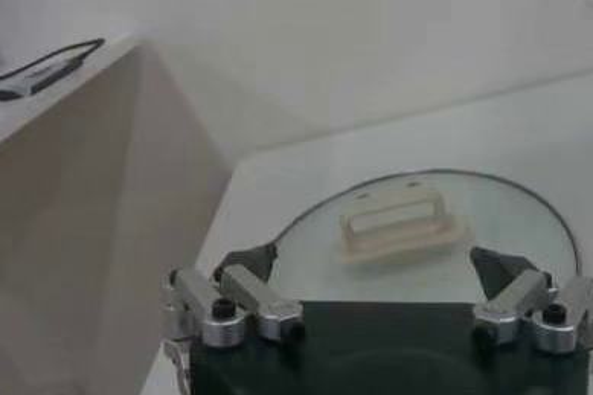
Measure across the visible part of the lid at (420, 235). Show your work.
Physical size ≈ 26.9 cm
Edge pixels: (283, 233), (571, 238)
Size in the image = √((571 - 283)² + (238 - 233)²) = 288 px
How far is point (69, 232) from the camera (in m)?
0.778
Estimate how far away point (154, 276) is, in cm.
81.6
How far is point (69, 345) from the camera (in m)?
0.885
